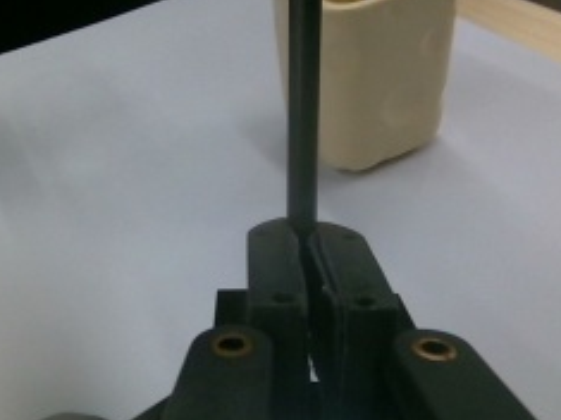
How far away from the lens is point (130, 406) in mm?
234

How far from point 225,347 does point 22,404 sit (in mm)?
218

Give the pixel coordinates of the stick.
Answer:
[299, 91]

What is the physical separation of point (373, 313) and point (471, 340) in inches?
7.33

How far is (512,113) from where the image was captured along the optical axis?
0.358 metres

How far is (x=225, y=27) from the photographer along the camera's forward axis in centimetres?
50.9

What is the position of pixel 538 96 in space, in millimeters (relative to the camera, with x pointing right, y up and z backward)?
(176, 77, -367)

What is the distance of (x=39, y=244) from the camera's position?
0.320m

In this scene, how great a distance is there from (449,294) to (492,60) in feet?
0.746

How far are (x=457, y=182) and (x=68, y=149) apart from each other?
0.920 ft

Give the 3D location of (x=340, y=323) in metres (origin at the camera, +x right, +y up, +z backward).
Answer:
(0.009, -0.017, -0.078)

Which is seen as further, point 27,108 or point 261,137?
point 27,108

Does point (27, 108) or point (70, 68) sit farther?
point (70, 68)

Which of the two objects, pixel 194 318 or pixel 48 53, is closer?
pixel 194 318

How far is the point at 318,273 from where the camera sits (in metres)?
0.089

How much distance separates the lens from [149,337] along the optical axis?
0.857 ft

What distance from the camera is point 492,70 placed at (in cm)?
39.6

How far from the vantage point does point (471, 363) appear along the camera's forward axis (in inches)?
2.71
